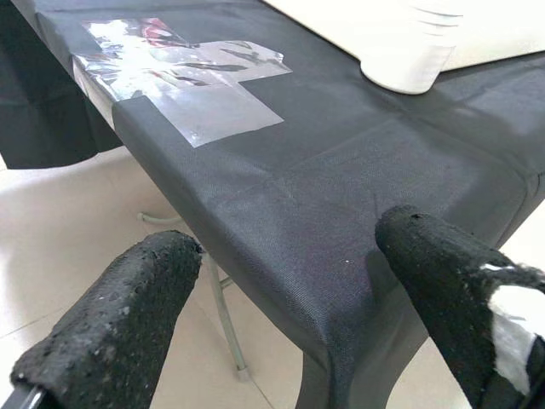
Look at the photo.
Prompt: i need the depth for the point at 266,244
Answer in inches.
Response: Approximately 5.3 inches.

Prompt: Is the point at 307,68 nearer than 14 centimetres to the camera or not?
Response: No.

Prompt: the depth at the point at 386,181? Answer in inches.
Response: Approximately 6.9 inches.

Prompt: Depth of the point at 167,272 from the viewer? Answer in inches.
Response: Approximately 3.2 inches.

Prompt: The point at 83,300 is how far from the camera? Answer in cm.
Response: Approximately 6.3 centimetres.

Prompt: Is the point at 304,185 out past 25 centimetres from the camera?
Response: No.

